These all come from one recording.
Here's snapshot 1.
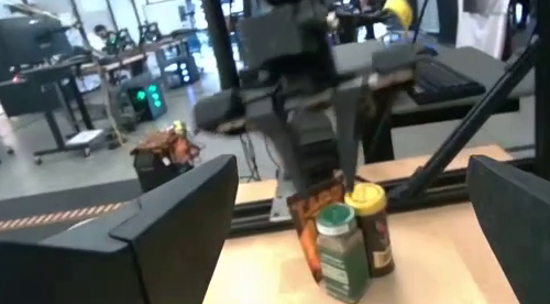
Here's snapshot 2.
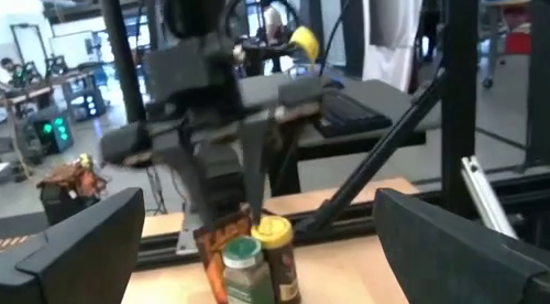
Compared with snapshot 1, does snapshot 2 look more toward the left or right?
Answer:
right
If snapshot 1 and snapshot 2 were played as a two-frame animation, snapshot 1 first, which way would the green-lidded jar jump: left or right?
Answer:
left
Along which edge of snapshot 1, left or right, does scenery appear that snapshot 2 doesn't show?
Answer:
left
